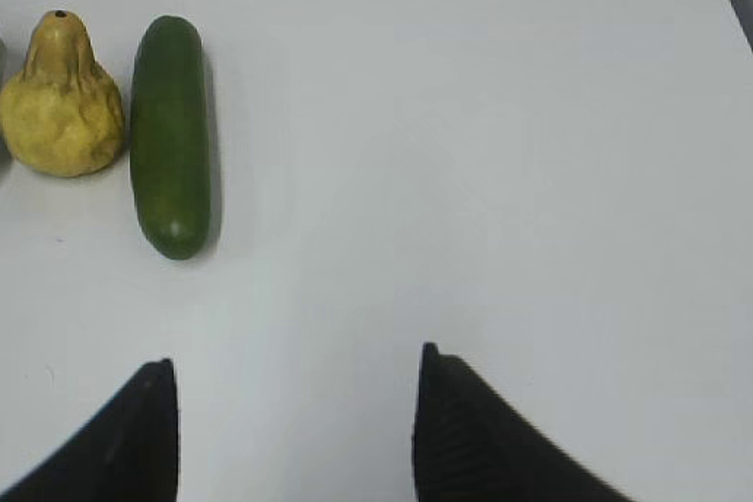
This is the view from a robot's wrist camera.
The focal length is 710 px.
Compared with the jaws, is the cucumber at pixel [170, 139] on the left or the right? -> left
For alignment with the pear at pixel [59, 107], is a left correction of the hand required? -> yep
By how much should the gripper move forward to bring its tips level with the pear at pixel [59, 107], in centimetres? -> 28 centimetres
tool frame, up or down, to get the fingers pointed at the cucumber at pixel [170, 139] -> down
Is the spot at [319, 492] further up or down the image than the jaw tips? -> down
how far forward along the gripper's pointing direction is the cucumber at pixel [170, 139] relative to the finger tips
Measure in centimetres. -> 28 centimetres
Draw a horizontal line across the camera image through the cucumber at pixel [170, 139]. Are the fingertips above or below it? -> below
